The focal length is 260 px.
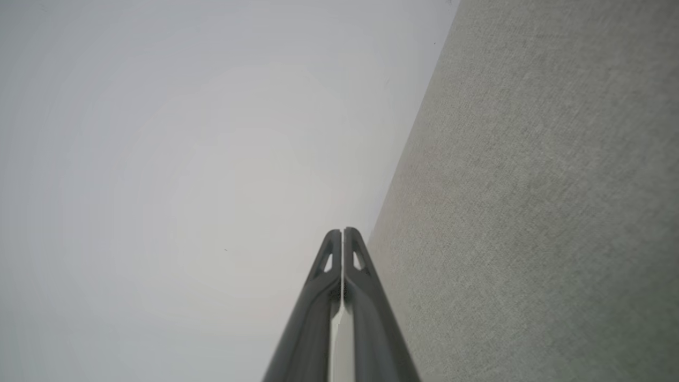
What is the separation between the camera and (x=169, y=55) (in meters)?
0.417

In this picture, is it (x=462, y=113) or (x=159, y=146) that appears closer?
(x=462, y=113)

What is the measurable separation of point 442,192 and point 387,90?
326 mm

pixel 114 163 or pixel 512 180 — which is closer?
pixel 512 180

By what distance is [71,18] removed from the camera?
375 millimetres

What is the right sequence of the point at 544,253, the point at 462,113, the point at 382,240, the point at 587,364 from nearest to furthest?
the point at 587,364
the point at 544,253
the point at 462,113
the point at 382,240

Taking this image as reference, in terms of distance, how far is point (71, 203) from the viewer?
50.1cm

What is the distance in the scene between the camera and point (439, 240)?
0.238 metres

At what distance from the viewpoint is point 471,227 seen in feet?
0.655

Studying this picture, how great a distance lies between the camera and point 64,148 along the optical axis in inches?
17.90

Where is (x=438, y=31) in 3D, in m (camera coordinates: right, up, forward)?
(0.177, 0.285, 0.471)

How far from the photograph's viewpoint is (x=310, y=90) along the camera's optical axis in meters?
0.484

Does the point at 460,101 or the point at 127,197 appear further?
the point at 127,197

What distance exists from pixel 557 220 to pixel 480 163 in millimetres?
74

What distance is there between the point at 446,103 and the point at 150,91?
1.514 feet

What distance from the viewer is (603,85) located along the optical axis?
0.403 feet

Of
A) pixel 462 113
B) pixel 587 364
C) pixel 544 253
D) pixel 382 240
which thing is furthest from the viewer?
pixel 382 240

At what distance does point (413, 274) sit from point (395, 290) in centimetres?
4.8

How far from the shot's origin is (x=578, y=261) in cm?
12.4

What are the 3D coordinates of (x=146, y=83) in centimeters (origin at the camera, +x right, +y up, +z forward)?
(-31.9, 17.8, 42.8)

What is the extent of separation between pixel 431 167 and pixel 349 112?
0.273 m

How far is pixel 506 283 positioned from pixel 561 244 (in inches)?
1.68

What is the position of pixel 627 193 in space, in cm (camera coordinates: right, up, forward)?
(12.2, -0.1, 10.8)
